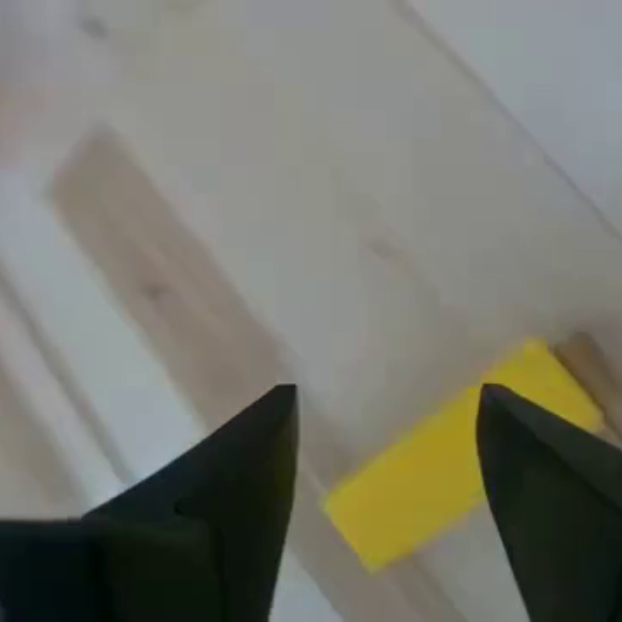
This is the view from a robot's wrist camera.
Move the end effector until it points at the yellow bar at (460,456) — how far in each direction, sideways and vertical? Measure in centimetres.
right: 2.0 centimetres and down: 2.8 centimetres
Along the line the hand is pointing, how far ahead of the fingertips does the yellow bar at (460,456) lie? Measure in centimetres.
~2.5 centimetres
